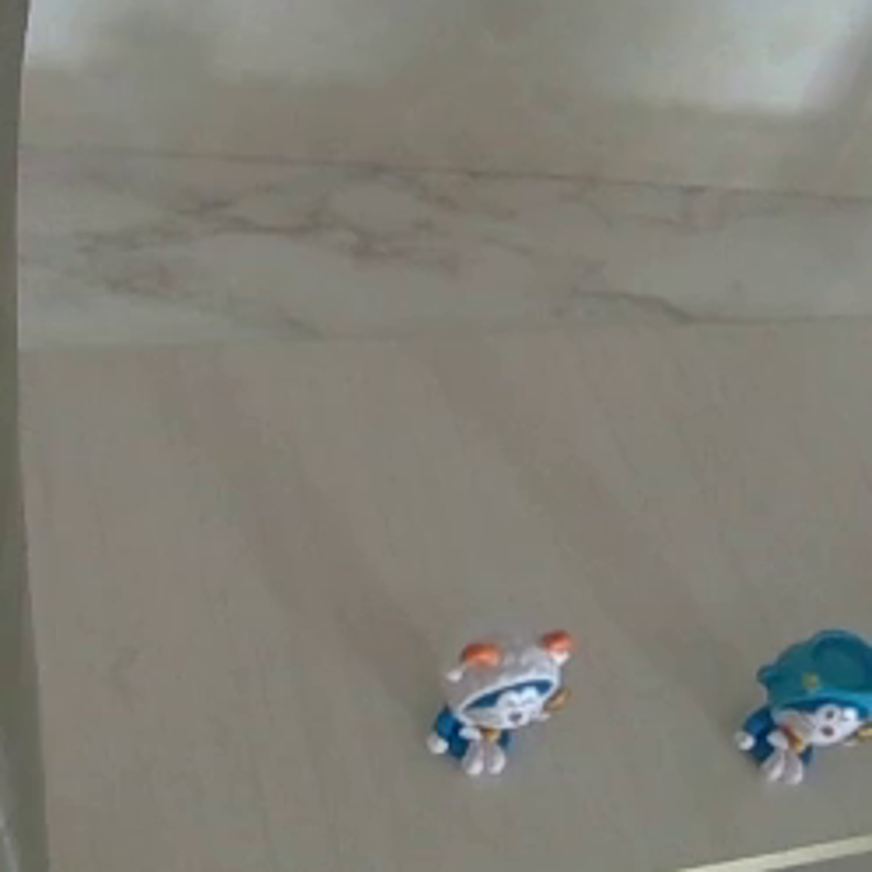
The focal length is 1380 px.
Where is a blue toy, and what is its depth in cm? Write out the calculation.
Location: (824, 688)
Edge pixels: (782, 656), (833, 743)
Size in pixels = √((833 − 782)² + (743 − 656)²) = 101 px
Physical size ≈ 2.8 cm
Distance from the camera = focal length × physical size ÷ size in pixels = 1380 × 2.8 ÷ 101 = 38.3 cm
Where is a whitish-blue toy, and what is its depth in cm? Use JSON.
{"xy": [506, 688], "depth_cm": 35.0}
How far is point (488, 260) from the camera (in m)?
0.593
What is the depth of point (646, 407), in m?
0.472
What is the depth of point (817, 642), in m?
0.374
